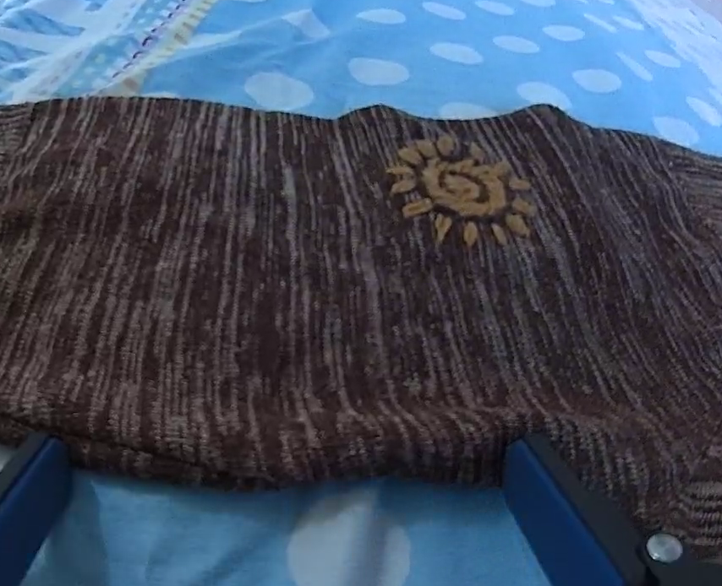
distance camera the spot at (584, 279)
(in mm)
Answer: approx. 159 millimetres
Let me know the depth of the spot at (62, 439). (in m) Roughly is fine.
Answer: approx. 0.10 metres
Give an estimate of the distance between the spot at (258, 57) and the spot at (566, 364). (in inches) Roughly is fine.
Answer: approx. 7 inches
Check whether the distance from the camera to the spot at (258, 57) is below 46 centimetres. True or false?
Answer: true
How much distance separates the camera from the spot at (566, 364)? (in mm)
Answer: approx. 137 millimetres
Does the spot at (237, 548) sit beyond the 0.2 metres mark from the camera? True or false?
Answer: false
